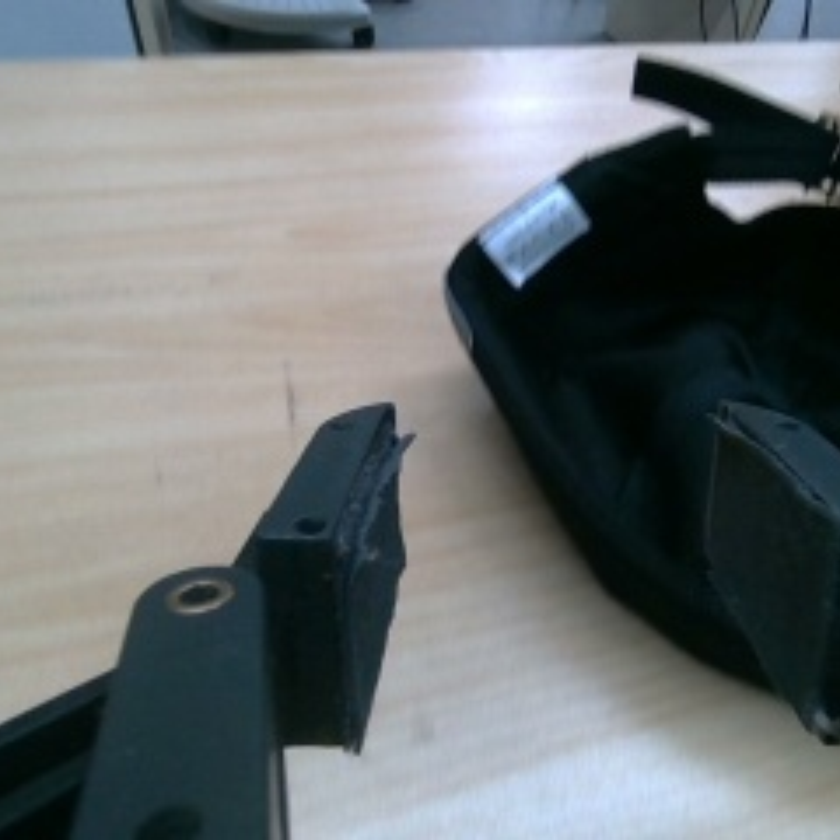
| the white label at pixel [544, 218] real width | 0.8 inches |
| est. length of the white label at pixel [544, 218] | 1.3 inches |
